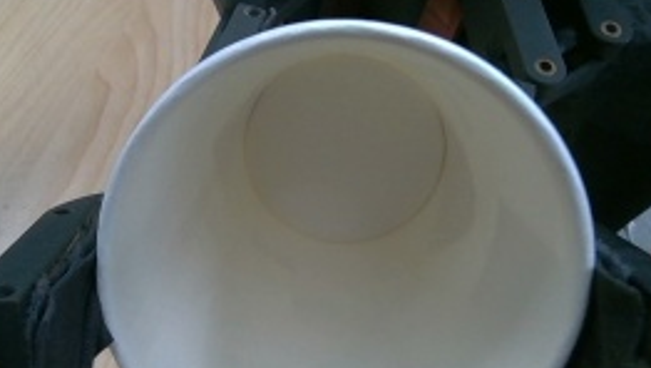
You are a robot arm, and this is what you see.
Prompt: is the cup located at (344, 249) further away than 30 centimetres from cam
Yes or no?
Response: No.

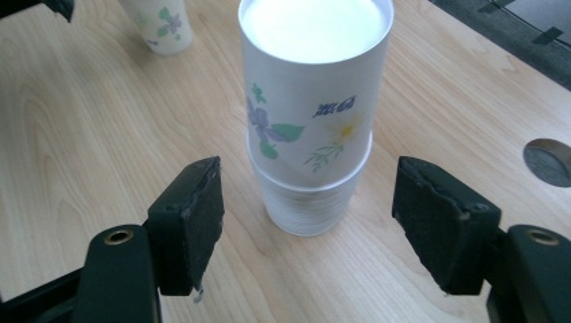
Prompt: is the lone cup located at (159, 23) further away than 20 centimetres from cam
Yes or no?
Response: Yes.

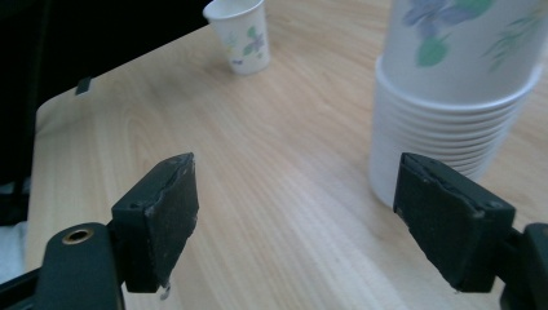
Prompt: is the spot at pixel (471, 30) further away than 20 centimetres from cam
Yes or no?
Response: No.

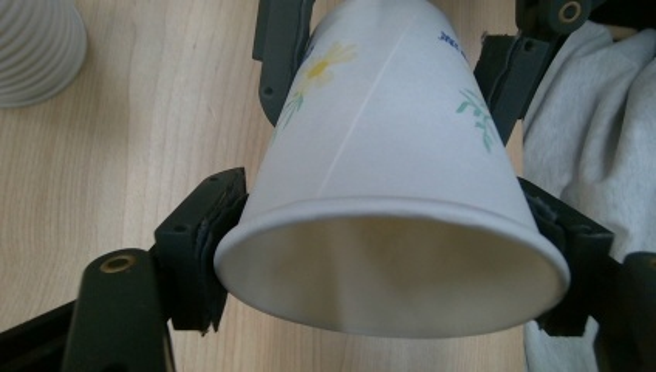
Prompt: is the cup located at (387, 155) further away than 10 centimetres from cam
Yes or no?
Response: No.

